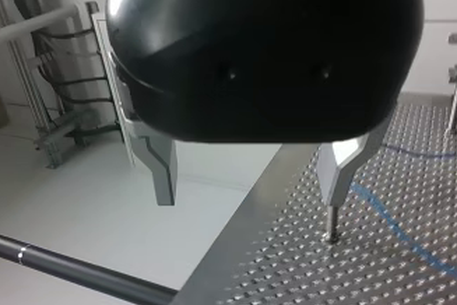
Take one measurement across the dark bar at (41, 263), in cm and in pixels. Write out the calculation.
True size ~ 2.9 cm
Opposite edges: (39, 271), (46, 250)
Size in pixels = sqrt((46 - 39)**2 + (271 - 250)**2) = 22 px
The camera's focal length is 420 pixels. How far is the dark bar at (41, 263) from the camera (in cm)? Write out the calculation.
Depth = focal length * true size / size in pixels = 420 * 2.9 / 22 = 55.4 cm
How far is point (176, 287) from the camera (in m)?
1.381
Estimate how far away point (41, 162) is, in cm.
218.3
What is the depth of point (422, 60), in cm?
122.6
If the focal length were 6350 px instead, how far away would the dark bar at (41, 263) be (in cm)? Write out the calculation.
Depth = focal length * true size / size in pixels = 6350 * 2.9 / 22 = 837.0 cm
